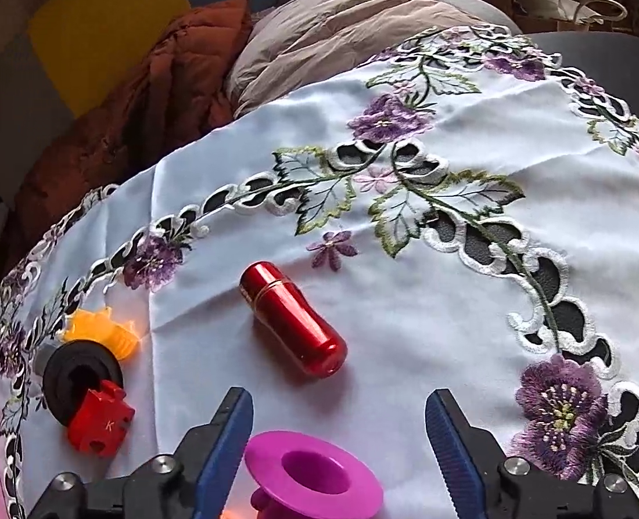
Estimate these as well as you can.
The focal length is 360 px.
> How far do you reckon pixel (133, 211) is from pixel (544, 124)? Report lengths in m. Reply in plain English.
Estimated: 0.357 m.
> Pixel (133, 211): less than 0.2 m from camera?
No
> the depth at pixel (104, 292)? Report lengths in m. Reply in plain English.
Maybe 0.257 m.
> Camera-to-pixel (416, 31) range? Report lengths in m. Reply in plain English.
Looks like 0.361 m.
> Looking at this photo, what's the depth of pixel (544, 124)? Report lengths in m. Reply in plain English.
Approximately 0.214 m.
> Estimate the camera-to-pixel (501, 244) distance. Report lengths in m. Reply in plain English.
I'd say 0.176 m.
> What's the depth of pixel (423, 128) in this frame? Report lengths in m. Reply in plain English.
It's 0.244 m away.
